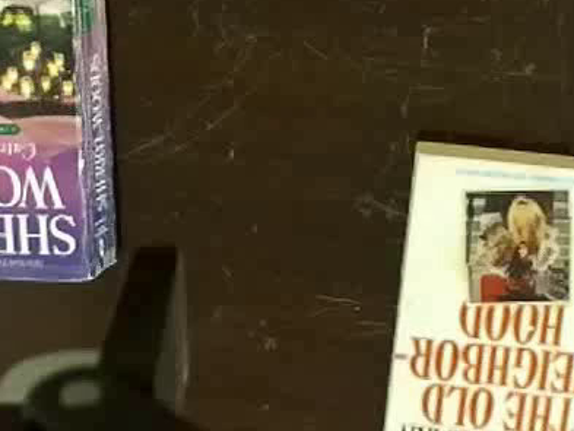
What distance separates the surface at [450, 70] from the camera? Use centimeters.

49.5 cm

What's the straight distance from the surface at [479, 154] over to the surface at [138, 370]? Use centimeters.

38.9 cm

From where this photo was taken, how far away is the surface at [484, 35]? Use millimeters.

488 mm

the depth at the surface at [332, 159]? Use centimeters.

51.8 cm

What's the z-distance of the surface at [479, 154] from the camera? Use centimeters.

49.6 cm

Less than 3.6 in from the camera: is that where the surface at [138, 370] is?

no

